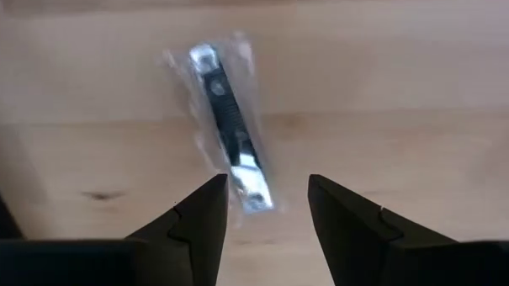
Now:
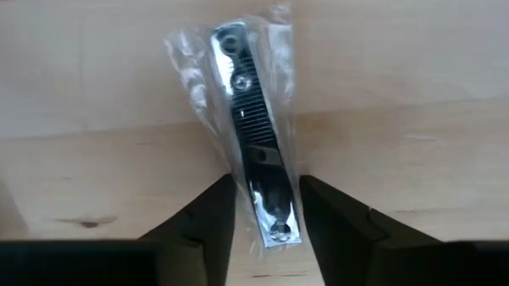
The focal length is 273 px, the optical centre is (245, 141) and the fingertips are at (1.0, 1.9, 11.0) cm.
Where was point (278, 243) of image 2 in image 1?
[255, 211]
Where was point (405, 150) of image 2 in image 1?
[360, 145]
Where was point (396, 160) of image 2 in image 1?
[355, 152]
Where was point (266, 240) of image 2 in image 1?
[245, 208]
